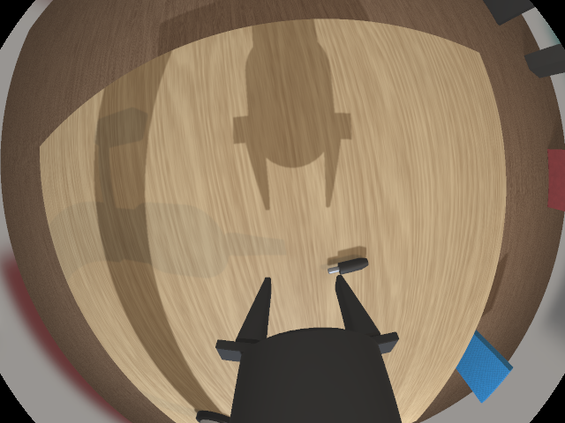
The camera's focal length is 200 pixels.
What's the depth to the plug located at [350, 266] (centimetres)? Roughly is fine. 18
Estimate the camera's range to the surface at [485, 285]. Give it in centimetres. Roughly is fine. 20
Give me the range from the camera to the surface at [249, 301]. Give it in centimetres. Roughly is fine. 20
